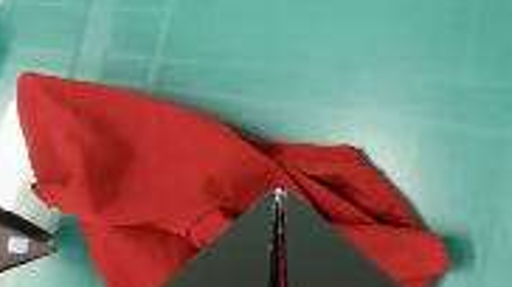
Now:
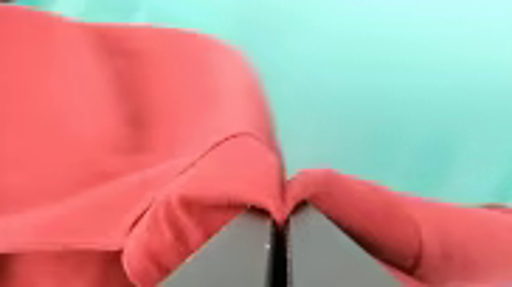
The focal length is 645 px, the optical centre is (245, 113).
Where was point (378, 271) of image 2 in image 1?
on the gripper
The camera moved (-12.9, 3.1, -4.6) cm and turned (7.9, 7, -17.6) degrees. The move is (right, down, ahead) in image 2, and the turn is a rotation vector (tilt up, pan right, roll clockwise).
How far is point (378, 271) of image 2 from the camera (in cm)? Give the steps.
Same point in image 1: it moves with the camera, so can't triangulate
Estimated depth ≈ 12.1 cm
